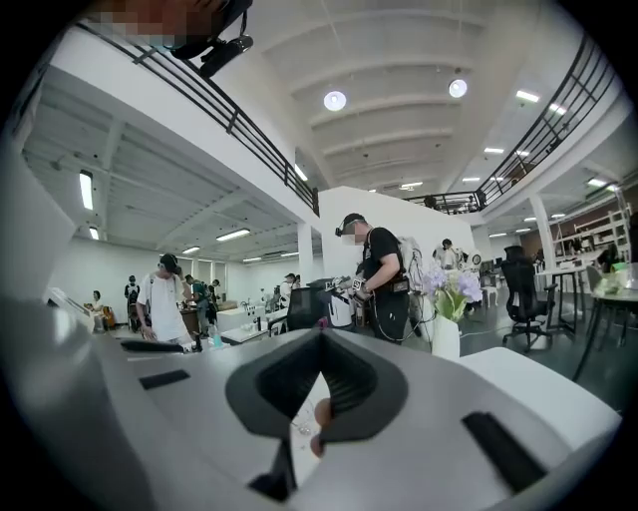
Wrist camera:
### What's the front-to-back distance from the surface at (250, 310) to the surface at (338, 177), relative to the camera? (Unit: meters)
2.99 m

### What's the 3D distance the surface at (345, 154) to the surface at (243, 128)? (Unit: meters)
5.24 m

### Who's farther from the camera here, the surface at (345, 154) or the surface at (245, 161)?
the surface at (345, 154)

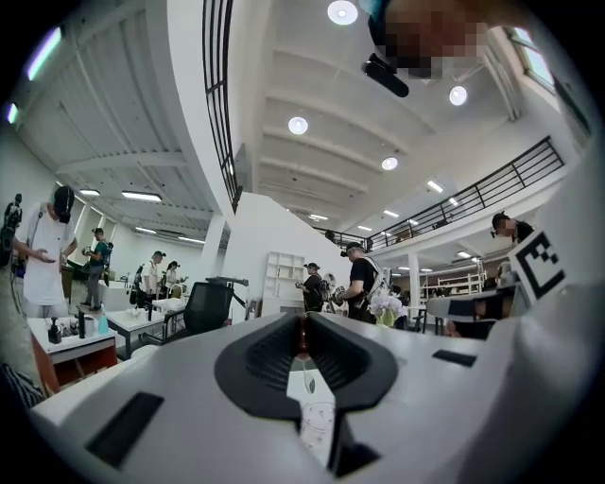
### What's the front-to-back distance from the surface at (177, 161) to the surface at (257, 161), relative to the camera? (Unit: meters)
4.16 m

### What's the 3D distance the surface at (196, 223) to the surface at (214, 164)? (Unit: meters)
3.32 m

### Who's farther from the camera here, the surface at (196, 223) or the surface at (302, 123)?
the surface at (196, 223)

